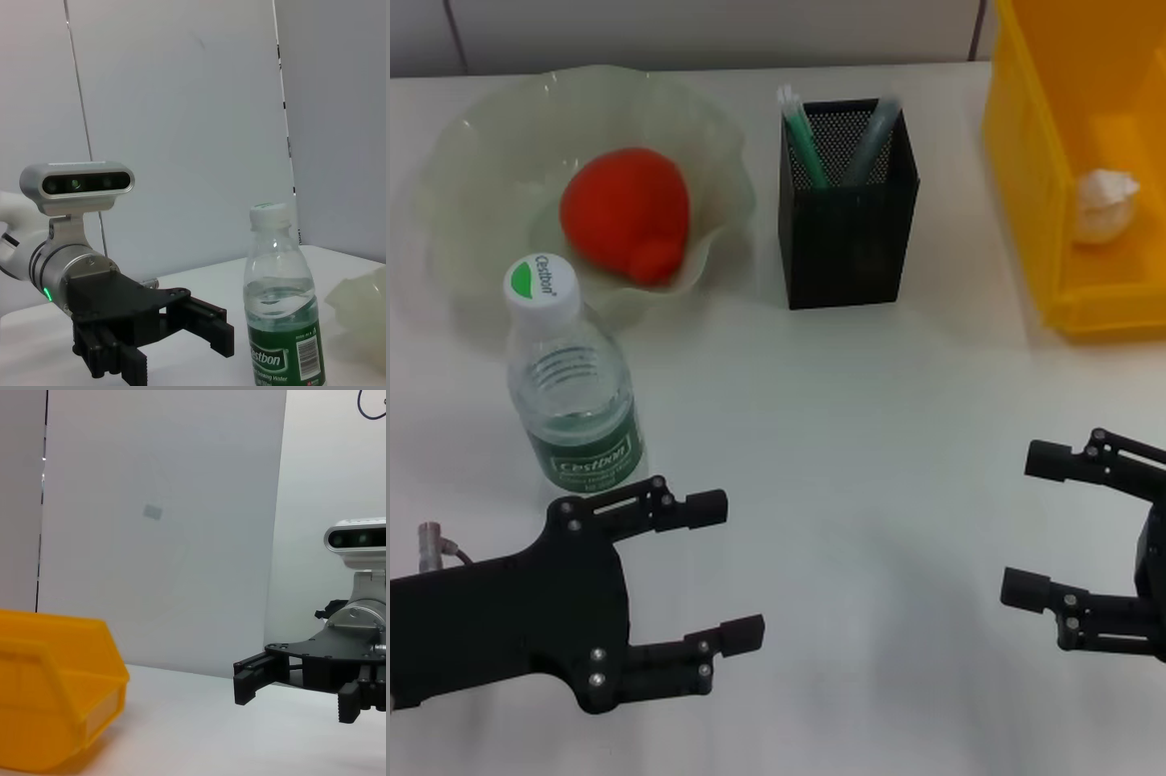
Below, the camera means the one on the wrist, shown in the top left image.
Distance (the bottle @ x=283, y=306, the plate @ x=384, y=308) - 22.7 centimetres
the plate @ x=384, y=308 depth estimate - 54.9 centimetres
measured depth of the bottle @ x=283, y=306 - 38.0 centimetres
depth to the spot at pixel x=59, y=197 - 39.8 centimetres
